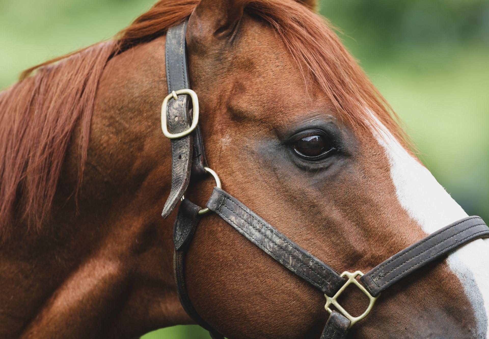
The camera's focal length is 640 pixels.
1. How far from the camera would you say the brass ring at pixel (x=216, y=184) is? Round it. Spell it out.
sixty-one centimetres
2. Quick one: the spot at pixel (x=432, y=238) nearer the lens than the spot at pixel (x=104, y=246)? (Y/N)
Y
3. the depth at the spot at pixel (x=172, y=6)? Round it. Spell it out.
seventy centimetres
4. Give me the range from the camera to the brass buckle at pixel (x=341, y=291). Round it. Spell it out.
fifty-nine centimetres
5. how about the spot at pixel (x=173, y=223), is it farther than 100 centimetres from the camera
(Y/N)
N
